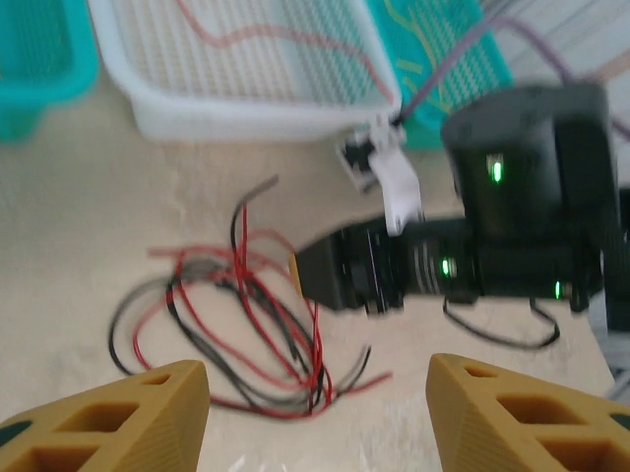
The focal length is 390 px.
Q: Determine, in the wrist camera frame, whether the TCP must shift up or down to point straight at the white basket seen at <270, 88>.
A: up
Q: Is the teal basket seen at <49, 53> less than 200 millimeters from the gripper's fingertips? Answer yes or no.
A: No.
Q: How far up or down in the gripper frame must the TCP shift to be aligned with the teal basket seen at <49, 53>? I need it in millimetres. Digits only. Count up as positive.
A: 69
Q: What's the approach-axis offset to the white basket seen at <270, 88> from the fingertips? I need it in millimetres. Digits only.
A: 388
